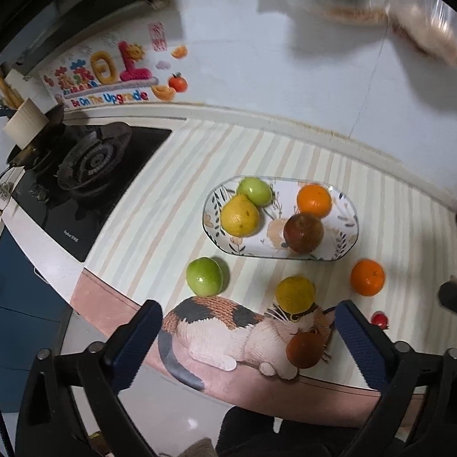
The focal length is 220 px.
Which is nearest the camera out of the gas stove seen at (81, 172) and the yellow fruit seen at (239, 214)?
The yellow fruit
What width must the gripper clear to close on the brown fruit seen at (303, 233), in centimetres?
6.2cm
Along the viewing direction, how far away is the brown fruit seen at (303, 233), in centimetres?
30.7cm
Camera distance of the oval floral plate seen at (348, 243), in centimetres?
33.9cm
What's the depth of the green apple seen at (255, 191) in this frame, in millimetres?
345mm
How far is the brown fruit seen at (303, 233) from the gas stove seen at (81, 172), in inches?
22.0in
